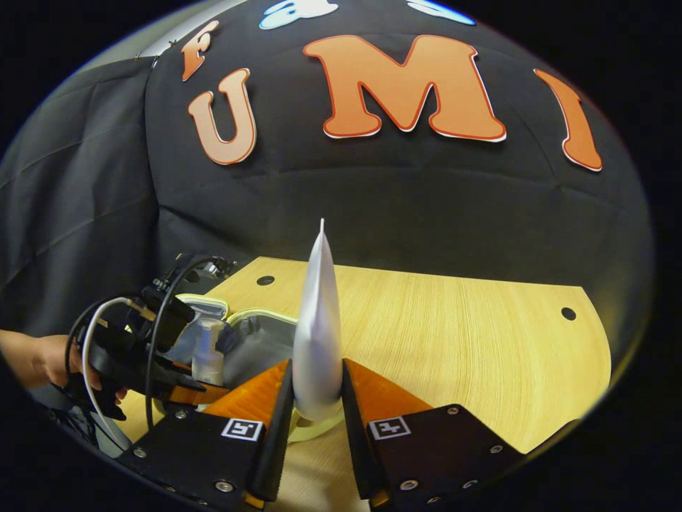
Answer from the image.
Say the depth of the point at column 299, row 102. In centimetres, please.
40.7 centimetres
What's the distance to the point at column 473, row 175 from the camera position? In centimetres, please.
40.3 centimetres
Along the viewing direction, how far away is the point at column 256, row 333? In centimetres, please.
41.1 centimetres
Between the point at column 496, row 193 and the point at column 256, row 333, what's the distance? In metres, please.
0.596 metres
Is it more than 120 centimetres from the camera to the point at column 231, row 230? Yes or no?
no
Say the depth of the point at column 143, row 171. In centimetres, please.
55.1 centimetres
